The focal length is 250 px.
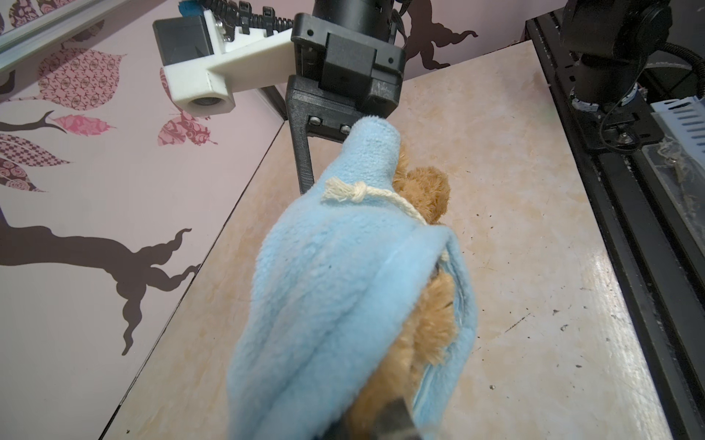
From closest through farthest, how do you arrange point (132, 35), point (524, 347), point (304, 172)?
point (304, 172) → point (524, 347) → point (132, 35)

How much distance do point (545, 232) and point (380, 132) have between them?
11.45 inches

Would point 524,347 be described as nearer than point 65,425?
Yes

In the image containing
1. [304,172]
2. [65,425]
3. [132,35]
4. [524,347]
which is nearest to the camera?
[304,172]

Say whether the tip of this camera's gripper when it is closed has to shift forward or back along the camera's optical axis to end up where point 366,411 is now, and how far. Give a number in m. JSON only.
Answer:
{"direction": "back", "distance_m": 0.034}

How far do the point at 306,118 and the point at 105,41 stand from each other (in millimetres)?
641

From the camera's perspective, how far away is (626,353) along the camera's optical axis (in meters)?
0.217

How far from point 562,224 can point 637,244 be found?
62mm

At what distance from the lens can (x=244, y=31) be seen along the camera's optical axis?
0.157m

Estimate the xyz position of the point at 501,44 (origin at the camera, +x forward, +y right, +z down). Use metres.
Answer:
(0.612, 0.361, -0.384)

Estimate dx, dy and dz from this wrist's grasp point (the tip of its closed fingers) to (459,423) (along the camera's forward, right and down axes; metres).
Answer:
(0.142, 0.100, 0.142)

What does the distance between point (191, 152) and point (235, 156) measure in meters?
0.118

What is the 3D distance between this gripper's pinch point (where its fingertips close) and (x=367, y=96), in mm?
128

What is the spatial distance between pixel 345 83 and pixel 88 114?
1.990 feet

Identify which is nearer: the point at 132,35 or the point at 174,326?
the point at 174,326

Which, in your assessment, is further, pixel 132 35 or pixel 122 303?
pixel 132 35

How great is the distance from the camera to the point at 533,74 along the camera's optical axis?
18.21 inches

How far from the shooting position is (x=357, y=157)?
0.111 metres

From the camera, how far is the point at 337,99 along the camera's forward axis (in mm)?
161

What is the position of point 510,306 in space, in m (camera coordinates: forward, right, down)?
(0.272, 0.171, 0.101)

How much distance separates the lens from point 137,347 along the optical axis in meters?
0.491

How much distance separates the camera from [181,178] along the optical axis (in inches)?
23.69

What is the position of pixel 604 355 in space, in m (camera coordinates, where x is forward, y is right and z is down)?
(0.222, 0.224, 0.123)

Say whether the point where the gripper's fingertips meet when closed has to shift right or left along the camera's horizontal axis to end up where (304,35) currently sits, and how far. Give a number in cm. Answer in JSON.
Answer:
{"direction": "left", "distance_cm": 2.7}

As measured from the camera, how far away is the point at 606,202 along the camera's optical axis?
0.948 feet

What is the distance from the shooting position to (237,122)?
0.751 meters

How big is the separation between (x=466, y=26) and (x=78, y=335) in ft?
3.260
